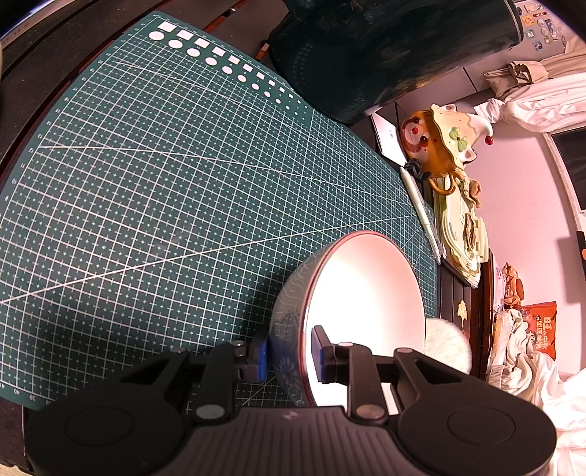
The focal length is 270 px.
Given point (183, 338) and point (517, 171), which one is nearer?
point (183, 338)

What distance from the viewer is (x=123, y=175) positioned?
11.6 cm

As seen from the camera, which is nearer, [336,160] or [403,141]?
[336,160]

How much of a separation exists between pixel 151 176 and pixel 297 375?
0.123 m

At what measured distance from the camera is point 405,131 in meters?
0.311

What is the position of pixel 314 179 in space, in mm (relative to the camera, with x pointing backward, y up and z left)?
(-204, 68, -16)

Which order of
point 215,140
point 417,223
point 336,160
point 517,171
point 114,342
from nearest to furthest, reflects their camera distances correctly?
point 114,342 → point 215,140 → point 336,160 → point 417,223 → point 517,171

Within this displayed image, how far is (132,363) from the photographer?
10.7cm

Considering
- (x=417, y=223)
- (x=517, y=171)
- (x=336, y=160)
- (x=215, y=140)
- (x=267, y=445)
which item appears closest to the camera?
(x=267, y=445)

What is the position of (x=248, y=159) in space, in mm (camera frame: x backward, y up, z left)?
(-168, 71, 29)

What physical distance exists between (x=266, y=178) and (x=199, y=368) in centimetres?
13.0

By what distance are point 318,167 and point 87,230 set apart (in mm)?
172

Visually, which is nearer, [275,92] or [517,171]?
[275,92]

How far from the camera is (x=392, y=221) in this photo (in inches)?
10.59

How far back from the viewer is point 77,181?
10.0cm

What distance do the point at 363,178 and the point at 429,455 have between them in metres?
0.247

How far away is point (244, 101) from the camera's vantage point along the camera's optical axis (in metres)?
0.173

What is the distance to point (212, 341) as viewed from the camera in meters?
0.136

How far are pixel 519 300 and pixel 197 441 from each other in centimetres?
158.0

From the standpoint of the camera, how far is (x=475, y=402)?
2.12 inches

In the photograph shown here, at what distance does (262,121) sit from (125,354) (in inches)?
6.95

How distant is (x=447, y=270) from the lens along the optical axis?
361 millimetres

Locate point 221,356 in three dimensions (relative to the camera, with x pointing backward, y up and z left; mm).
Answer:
(-87, -30, 25)
